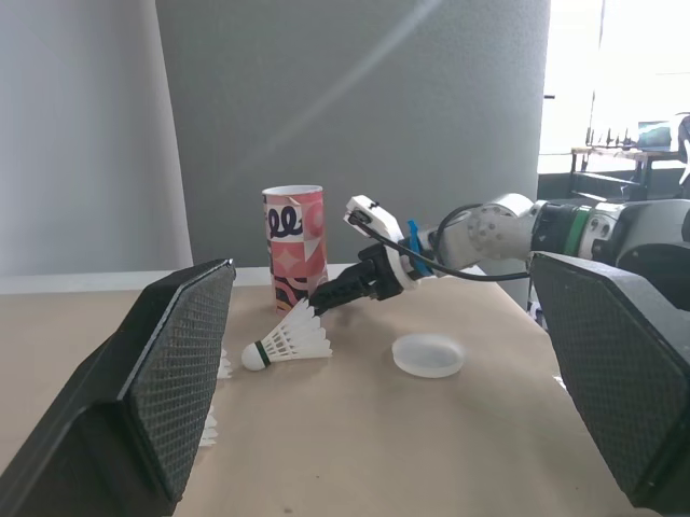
<question>How far is the shuttlecock at pixel <289, 339> from me, looking through this camera, in cm?</question>
<answer>It's about 40.1 cm away.</answer>
<question>Depth of the lid at pixel <428, 357> from the viewer, in cm?</question>
<answer>40.3 cm from the camera.</answer>
<question>Which is nearer in depth, the surface at <140, 304> or the surface at <487, 368>?</question>
<answer>Going with the surface at <140, 304>.</answer>
<question>What depth would a depth sensor at the camera report for the surface at <339, 421>, in cm?</question>
<answer>Somewhere near 32.4 cm.</answer>
<question>So is the surface at <311, 483> further from the camera than 60 cm, would you say?</question>
<answer>No.</answer>
